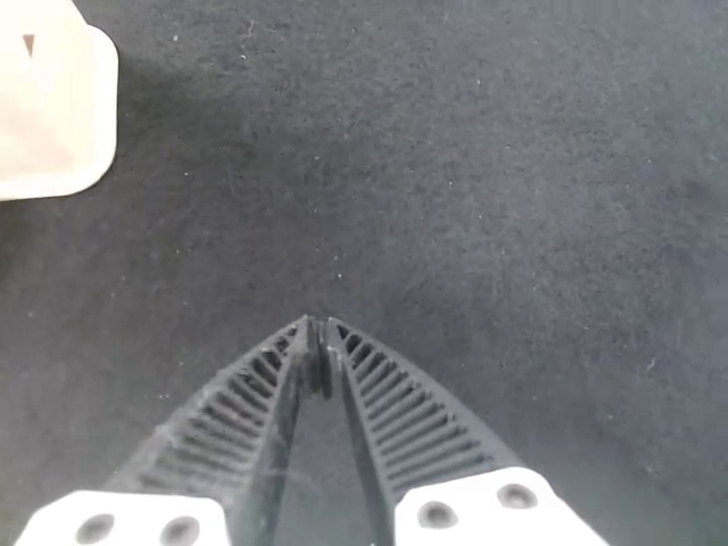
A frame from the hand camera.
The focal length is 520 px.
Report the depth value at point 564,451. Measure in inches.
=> 6.1 inches.
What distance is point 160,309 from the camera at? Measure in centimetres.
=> 17.1 centimetres.
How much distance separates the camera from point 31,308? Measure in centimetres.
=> 17.2 centimetres.
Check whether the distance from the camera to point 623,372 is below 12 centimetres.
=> No.
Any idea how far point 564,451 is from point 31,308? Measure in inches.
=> 6.9 inches.
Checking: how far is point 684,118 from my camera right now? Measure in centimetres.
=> 18.5 centimetres.
